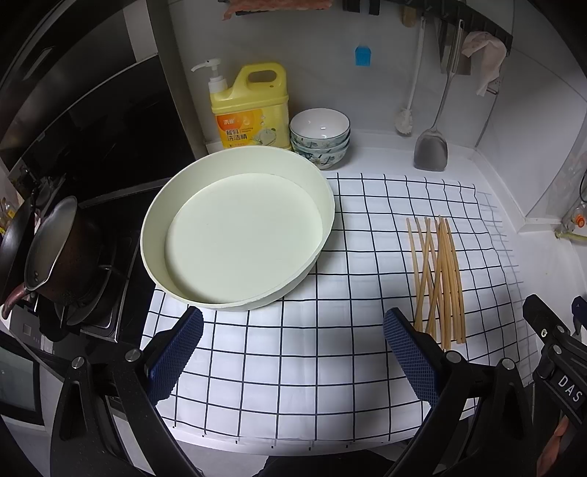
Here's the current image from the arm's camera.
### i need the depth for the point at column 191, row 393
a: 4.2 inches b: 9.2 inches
b: 9.2 inches

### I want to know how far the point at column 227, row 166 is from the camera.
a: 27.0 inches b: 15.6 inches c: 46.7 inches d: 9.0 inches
b: 15.6 inches

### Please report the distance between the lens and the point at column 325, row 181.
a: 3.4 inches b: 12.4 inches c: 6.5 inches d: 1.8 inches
b: 12.4 inches

